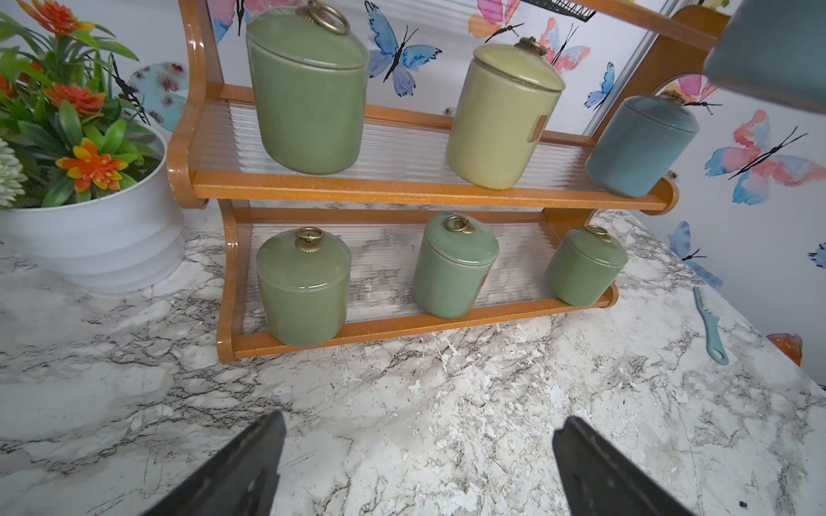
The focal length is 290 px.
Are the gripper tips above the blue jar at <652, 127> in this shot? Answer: No.
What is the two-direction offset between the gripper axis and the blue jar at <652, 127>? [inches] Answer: Right 9.0 in / up 2.8 in.
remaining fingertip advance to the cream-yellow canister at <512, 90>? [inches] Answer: Approximately 7.1 in.
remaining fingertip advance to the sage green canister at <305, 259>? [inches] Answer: Approximately 5.7 in.
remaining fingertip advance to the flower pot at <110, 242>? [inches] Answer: Approximately 5.9 in.
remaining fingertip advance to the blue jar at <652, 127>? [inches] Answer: Approximately 9.5 in.
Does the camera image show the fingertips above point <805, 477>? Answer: Yes.
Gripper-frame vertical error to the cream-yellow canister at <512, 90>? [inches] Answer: Up 3.8 in.
